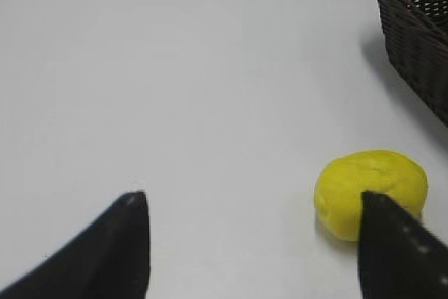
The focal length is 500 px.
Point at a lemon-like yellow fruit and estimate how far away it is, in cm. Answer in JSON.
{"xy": [386, 171], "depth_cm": 35.4}
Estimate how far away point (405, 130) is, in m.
0.454
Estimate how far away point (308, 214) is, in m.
0.398
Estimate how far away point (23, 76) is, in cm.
51.6
